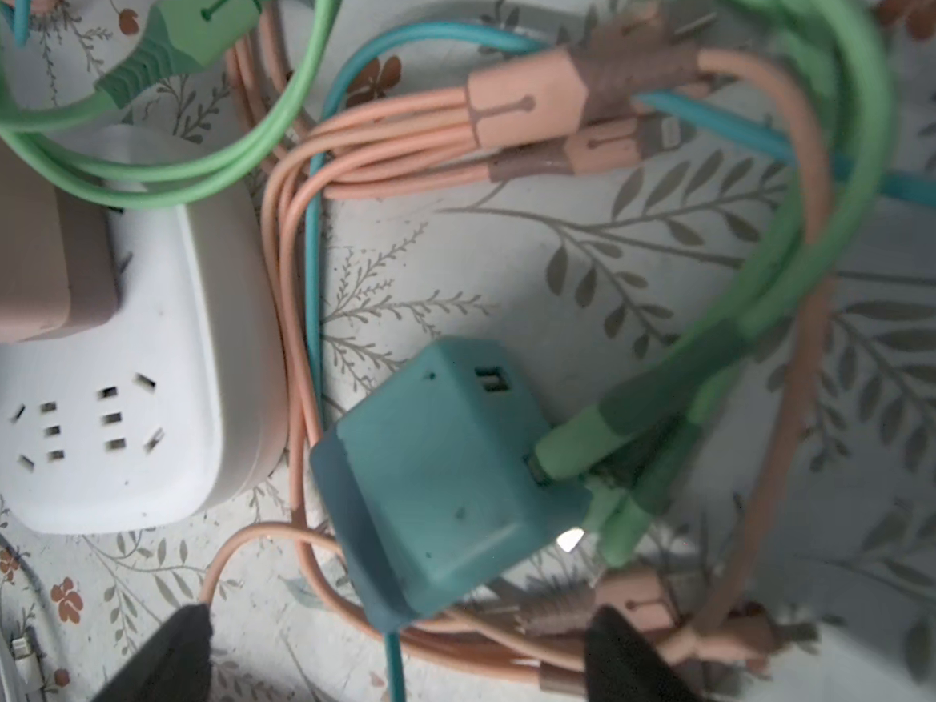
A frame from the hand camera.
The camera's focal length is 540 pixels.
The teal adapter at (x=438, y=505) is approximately 1.9 in in width.
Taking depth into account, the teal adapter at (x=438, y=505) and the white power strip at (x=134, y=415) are 3.3 in apart.
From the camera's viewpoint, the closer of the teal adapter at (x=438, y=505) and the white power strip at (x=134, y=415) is the teal adapter.
